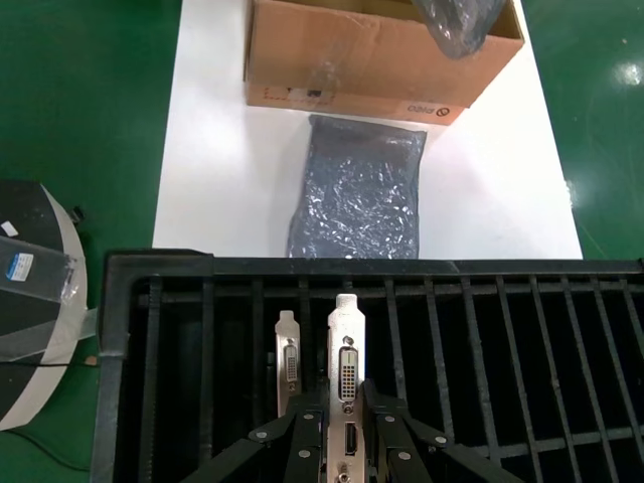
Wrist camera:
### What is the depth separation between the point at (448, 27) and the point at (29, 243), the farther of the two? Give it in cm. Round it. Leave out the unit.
53

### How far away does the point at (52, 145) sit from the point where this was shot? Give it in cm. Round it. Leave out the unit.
113

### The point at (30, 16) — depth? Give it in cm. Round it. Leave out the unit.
124

